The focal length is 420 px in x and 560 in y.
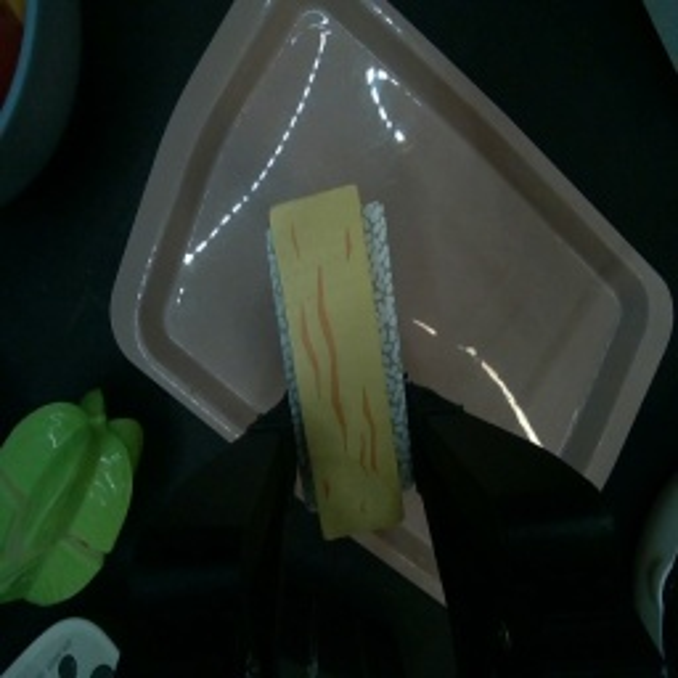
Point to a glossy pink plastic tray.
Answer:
(520,252)

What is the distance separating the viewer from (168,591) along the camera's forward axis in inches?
2.72

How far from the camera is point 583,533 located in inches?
2.85

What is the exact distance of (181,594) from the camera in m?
0.069

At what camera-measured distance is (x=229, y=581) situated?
0.228 feet

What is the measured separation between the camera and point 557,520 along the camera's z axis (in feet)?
0.239

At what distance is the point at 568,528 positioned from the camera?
7.3cm

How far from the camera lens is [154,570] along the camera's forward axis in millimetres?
70

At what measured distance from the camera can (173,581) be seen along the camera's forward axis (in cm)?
6.9
